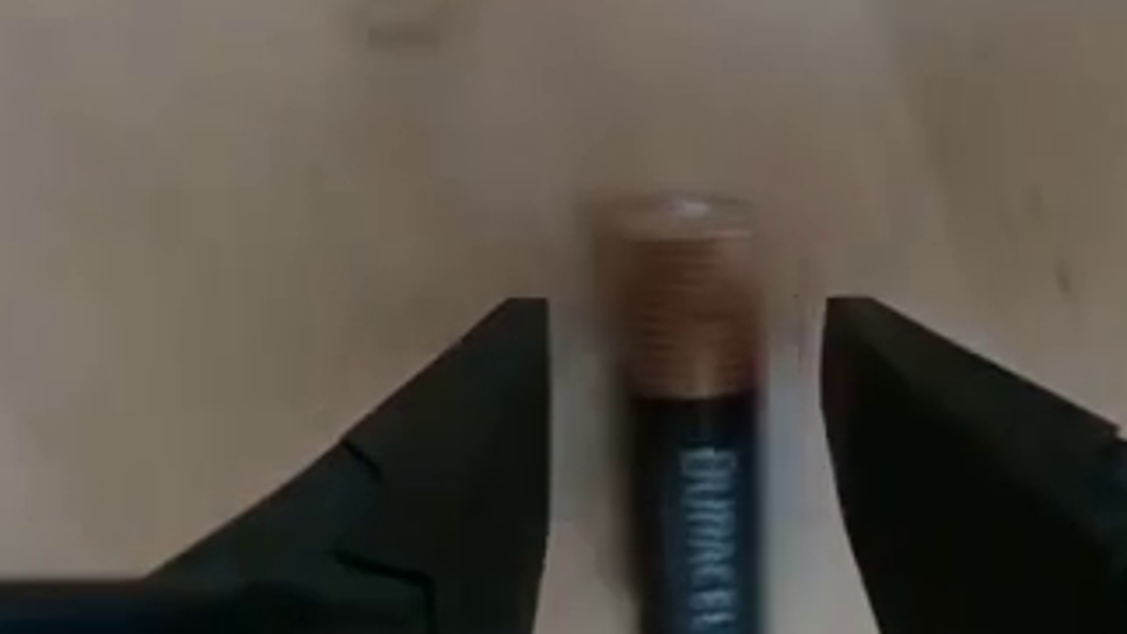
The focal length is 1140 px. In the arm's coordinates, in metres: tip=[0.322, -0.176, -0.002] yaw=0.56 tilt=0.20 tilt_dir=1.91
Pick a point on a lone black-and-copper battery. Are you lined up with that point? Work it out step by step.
Lone black-and-copper battery: pixel (684, 457)
Going straight down, the gripper lands at: (689, 341)
Error right in the image ≈ -0.001 m
Error up in the image ≈ -0.009 m
Image right, in the arm's axes = (cos(yaw), sin(yaw)) = (cos(0.56), sin(0.56)) = (0.847, 0.531)
Image up, in the arm's axes = (-sin(yaw), cos(yaw)) = (-0.531, 0.847)
Move = error right × image right + error up × image up = -0.001 × (0.847, 0.531) + (-0.009) × (-0.531, 0.847) = (0.004, -0.008) m
Goal = tip + move = (0.322, -0.176) + (0.004, -0.008) = (0.326, -0.184) m
Distance to move = √(0.004² + (-0.008)²) = 0.009 m
Lined up (within 0.02 m)? 0.009 < 0.02, so yes
